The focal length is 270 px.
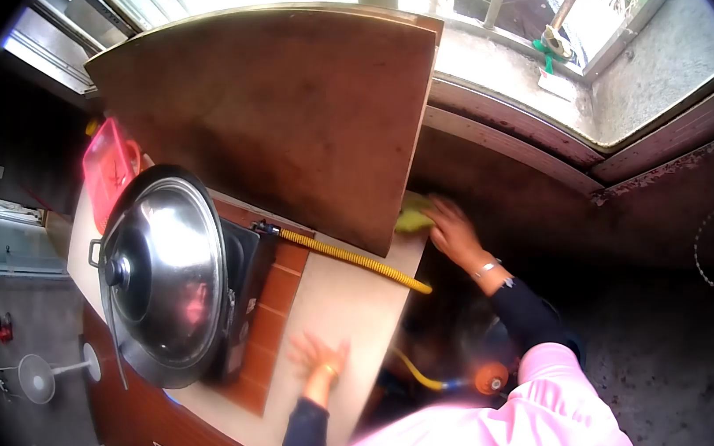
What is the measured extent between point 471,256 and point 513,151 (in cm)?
20.3

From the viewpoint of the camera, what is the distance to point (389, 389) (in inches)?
40.22

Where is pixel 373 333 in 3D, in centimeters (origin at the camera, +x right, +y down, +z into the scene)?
(3.3, 23.0, 52.9)

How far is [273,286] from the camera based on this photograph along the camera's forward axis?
22.63 inches

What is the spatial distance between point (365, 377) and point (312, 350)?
0.129 metres

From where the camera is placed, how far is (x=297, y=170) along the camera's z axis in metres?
0.397

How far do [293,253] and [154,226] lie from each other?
0.306 metres

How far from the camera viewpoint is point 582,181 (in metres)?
0.262

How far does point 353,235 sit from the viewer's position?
548 millimetres

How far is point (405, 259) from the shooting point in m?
0.567

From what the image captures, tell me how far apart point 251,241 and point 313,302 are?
0.193 metres

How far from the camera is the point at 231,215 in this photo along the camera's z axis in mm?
614

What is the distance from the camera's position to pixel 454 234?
0.446 m

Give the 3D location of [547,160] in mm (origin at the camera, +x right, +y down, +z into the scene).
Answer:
(234, -84, 270)

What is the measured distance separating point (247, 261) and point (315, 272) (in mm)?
160

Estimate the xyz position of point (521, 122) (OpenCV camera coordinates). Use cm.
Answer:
(17.9, -11.6, 24.5)

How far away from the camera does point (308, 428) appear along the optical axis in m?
0.327
